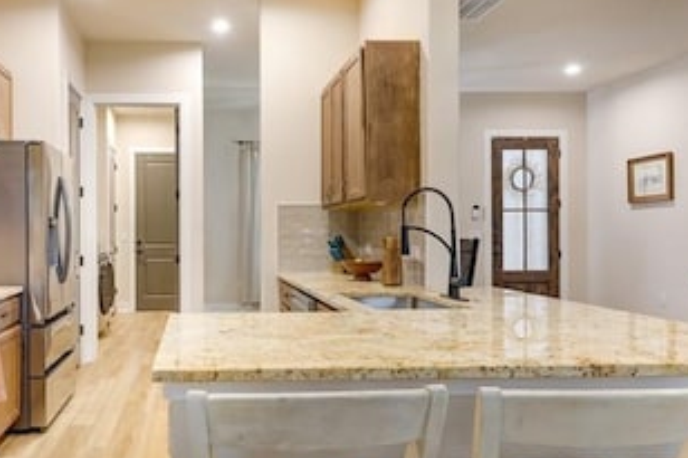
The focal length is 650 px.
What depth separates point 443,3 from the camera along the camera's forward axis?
344 centimetres

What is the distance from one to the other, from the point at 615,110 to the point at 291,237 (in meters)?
5.01

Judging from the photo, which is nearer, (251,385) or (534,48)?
(251,385)

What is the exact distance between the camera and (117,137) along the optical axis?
8.08 meters

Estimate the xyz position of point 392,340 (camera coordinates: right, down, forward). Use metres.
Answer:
(0.11, 0.28, 1.67)

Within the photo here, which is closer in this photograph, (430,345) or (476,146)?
(430,345)

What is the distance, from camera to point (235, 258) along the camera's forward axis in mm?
8702

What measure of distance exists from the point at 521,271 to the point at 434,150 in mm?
5456

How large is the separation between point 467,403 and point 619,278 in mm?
7000

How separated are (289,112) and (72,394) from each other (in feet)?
8.31

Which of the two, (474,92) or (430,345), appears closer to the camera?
(430,345)

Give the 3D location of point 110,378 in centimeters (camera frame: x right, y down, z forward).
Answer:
(-179, 115, 469)

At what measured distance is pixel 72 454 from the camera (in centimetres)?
315

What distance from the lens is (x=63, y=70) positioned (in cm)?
454

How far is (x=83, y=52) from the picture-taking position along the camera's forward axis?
5.43 m

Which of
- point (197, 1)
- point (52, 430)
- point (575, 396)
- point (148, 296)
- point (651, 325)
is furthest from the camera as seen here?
point (148, 296)

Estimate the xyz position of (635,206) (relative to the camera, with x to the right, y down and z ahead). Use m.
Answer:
(3.06, -0.23, 7.83)

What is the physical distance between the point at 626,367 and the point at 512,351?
22 centimetres

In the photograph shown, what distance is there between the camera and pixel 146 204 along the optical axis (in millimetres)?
8209

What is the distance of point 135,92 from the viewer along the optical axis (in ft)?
18.3

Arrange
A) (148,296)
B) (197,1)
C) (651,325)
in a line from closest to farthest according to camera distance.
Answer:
(651,325) < (197,1) < (148,296)

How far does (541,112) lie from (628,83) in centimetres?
98

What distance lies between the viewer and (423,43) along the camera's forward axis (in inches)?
139
